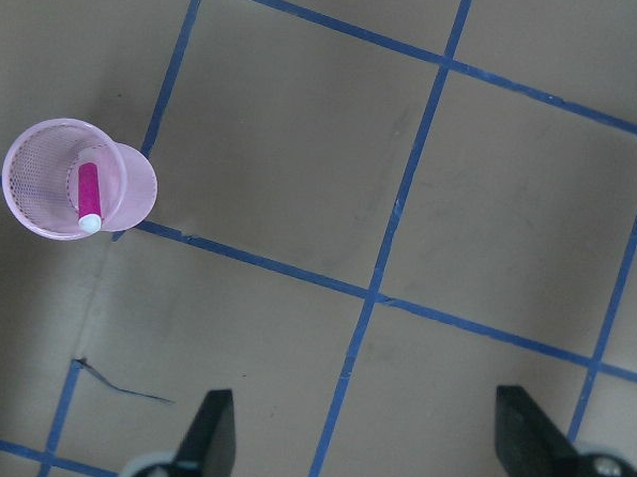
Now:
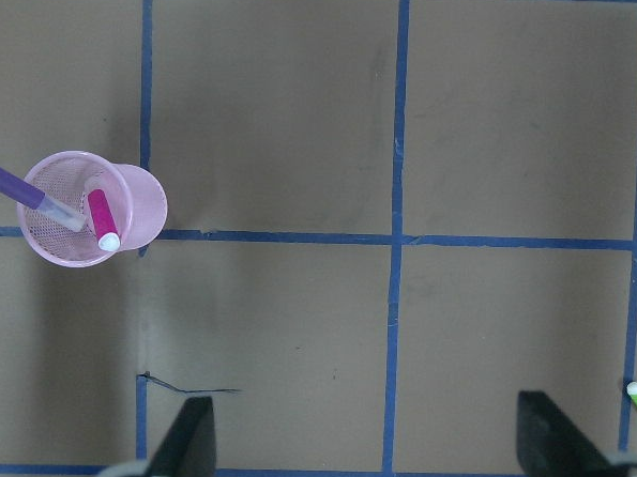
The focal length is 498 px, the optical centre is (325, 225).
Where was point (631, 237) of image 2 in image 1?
[590, 355]
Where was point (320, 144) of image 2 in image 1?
[324, 183]
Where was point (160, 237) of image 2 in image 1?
[138, 227]
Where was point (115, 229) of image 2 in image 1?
[99, 210]
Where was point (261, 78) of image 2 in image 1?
[286, 103]
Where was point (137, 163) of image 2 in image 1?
[138, 147]
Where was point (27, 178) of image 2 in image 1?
[25, 133]
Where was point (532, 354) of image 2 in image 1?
[469, 443]
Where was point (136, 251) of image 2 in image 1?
[110, 234]
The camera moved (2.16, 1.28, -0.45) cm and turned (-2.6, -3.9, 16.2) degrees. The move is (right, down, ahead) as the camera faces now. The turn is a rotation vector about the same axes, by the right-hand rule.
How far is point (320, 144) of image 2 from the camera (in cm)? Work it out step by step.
In image 1: (324, 183)
Lens distortion: small
Corrected for the turn = (324, 183) rotated by (2.6, 3.9, -16.2) degrees = (343, 158)
Disparity in x = 343 - 320 = 23 px
Pixels from centre = 343 - 325 = 18 px
Depth = (focal length × move right - pixels from centre × move ahead) / disparity = (498 × 2.16 - 18 × (-0.45)) / 23 = (1075.68 - (-8.1)) / 23 = 1083.78 / 23 = 47.1 cm
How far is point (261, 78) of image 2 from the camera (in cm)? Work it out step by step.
In image 1: (286, 103)
Lens distortion: small
Corrected for the turn = (286, 103) rotated by (2.6, 3.9, -16.2) degrees = (283, 91)
Disparity in x = 283 - 261 = 22 px
Pixels from centre = 283 - 325 = -42 px
Depth = (focal length × move right - pixels from centre × move ahead) / disparity = (498 × 2.16 - (-42) × (-0.45)) / 22 = (1075.68 - 18.9) / 22 = 1056.78 / 22 = 48.0 cm
